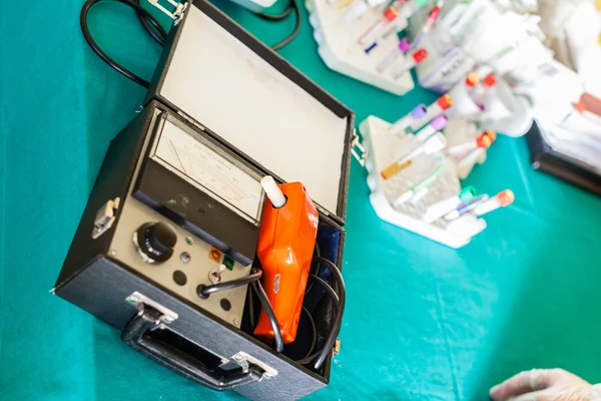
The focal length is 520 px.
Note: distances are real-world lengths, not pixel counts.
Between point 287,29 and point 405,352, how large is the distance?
0.80 m

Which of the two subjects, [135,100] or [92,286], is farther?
[135,100]

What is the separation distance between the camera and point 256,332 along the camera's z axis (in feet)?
2.27

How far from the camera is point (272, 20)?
1231 mm

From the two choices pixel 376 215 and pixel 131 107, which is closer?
pixel 131 107

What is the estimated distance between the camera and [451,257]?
4.26ft

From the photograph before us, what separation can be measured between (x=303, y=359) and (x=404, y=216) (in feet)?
1.90

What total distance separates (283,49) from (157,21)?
336 millimetres

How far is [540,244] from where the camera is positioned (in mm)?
1510

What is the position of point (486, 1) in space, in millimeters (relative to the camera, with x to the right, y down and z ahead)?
(486, -520, 1348)

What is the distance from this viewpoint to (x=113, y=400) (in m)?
0.66

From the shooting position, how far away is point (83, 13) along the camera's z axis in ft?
2.84

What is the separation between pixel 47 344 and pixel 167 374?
0.55 ft

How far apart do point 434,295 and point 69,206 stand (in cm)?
82

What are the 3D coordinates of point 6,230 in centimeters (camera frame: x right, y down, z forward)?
(-44, 4, 76)

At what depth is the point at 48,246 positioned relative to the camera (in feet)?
2.33

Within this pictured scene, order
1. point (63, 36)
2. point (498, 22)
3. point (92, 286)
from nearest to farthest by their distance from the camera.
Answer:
1. point (92, 286)
2. point (63, 36)
3. point (498, 22)

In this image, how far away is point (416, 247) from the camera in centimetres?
124

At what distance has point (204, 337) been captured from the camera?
645 millimetres

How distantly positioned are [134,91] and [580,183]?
1477 mm

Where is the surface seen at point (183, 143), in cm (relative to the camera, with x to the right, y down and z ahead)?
(-16, -8, 70)

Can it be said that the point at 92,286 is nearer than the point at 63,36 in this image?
Yes

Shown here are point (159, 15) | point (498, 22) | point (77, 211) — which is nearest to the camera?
point (77, 211)
